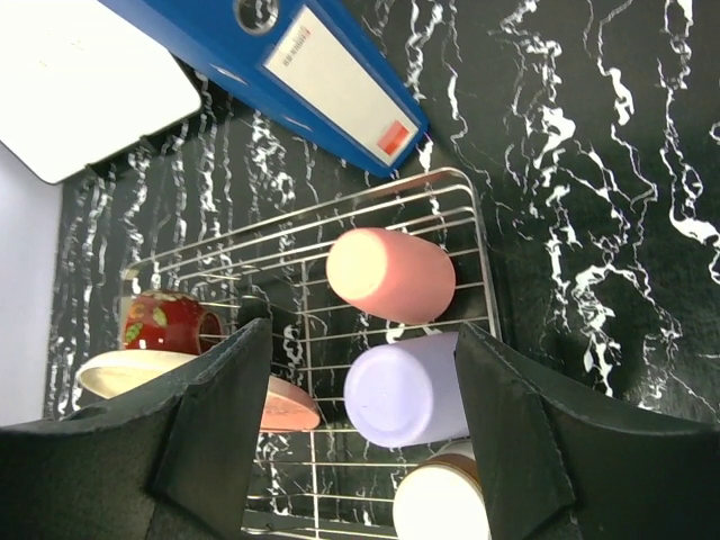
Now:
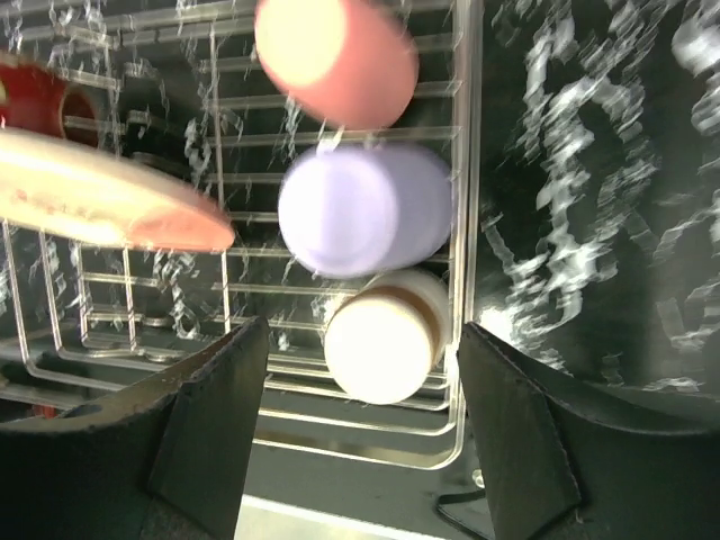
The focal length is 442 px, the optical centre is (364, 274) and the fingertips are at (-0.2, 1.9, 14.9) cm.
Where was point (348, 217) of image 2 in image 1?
[395, 395]
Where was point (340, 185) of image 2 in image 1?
[386, 372]
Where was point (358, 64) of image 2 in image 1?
[399, 281]
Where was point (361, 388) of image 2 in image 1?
out of view
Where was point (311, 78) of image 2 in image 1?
[365, 293]
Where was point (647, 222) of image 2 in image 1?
[699, 373]
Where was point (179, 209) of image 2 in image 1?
[274, 396]
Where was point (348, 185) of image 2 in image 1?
[392, 368]
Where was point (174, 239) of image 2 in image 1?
[272, 422]
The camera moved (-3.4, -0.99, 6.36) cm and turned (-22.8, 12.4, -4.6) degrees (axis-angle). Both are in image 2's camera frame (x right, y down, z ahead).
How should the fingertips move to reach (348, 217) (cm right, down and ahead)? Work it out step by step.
In image 1: (395, 395)
Lens distortion: small
With the camera's turn undone = (395, 395) rotated by (22.8, -12.4, 4.6) degrees = (296, 214)
Shift in x = 296 - 348 = -52 px
Pixels from centre = 296 - 364 = -68 px
Depth = (focal length · move right - pixels from centre · move ahead) / shift = (442 · (-3.4) - (-68) · 6.36) / (-52) = (-1502.8 - (-432.48)) / (-52) = -1070.32 / (-52) = 20.6 cm
Right of the camera = (x - centre x) · depth / focal length = (348 - 364) · 20.6 / 442 = -0.7 cm
Down from the camera = (y - centre y) · depth / focal length = (217 - 274) · 20.6 / 442 = -2.7 cm
From the fingertips = (right, down, depth) - fingertips = (-0.7, -2.7, 20.6) - (-0.2, 1.9, 14.9) = (-0.5, -4.6, 5.7) cm
Between the fingers? no
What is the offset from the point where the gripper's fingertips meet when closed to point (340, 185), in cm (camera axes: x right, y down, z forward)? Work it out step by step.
In image 1: (386, 372)
Lens distortion: small
With the camera's turn undone = (386, 372) rotated by (22.8, -12.4, 4.6) degrees = (288, 191)
Shift in x = 288 - 340 = -52 px
Pixels from centre = 288 - 364 = -76 px
Depth = (focal length · move right - pixels from centre · move ahead) / shift = (442 · (-3.4) - (-76) · 6.36) / (-52) = (-1502.8 - (-483.36)) / (-52) = -1019.44 / (-52) = 19.6 cm
Right of the camera = (x - centre x) · depth / focal length = (340 - 364) · 19.6 / 442 = -1.1 cm
Down from the camera = (y - centre y) · depth / focal length = (185 - 274) · 19.6 / 442 = -3.9 cm
From the fingertips = (right, down, depth) - fingertips = (-1.1, -3.9, 19.6) - (-0.2, 1.9, 14.9) = (-0.9, -5.8, 4.7) cm
Between the fingers? no
